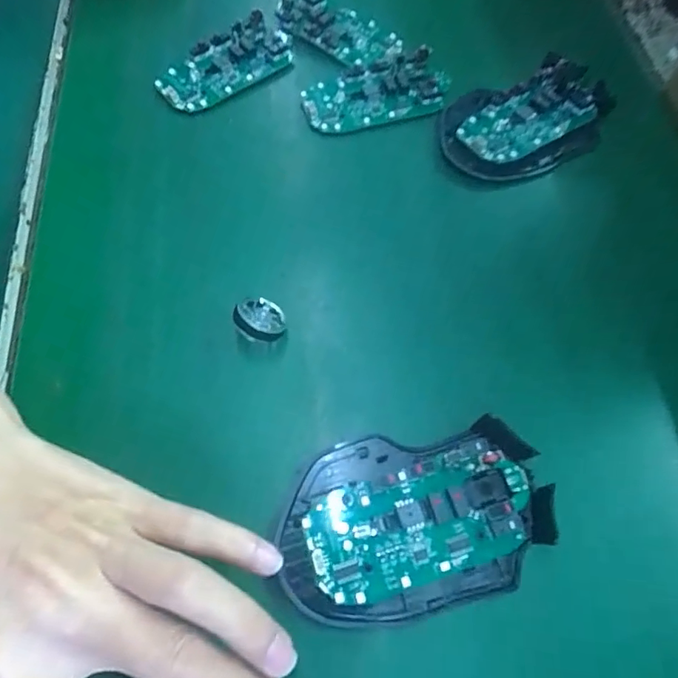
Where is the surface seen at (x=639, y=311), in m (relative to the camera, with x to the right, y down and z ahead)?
(0.238, -0.022, 0.379)

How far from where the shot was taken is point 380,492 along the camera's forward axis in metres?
0.206

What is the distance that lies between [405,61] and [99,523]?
31.3 centimetres

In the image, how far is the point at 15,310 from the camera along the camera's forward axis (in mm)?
250

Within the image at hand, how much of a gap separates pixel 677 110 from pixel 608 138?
0.141ft

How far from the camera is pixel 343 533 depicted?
0.655 feet

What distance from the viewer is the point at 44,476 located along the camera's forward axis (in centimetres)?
16.5

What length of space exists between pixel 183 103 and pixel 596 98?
26.0cm

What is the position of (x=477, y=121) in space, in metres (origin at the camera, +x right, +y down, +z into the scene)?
(0.087, -0.137, 0.299)

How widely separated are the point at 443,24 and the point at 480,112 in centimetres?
41.6

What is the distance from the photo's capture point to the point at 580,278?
1.199ft

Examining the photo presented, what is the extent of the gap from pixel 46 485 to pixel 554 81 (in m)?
0.351

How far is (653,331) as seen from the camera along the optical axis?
385 mm

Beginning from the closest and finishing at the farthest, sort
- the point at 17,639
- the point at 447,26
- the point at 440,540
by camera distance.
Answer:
the point at 17,639
the point at 440,540
the point at 447,26

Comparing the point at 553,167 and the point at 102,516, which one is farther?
the point at 553,167

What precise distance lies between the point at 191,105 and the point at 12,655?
28.7 centimetres

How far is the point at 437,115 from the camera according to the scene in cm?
31.1

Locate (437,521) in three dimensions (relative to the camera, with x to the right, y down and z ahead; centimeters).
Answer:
(4.1, 7.7, 20.1)

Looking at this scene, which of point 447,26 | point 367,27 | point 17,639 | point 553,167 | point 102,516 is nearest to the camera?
point 17,639

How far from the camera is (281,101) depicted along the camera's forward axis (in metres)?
0.315

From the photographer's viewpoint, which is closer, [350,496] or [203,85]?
[350,496]

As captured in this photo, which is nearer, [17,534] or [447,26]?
[17,534]

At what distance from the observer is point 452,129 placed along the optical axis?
300 millimetres
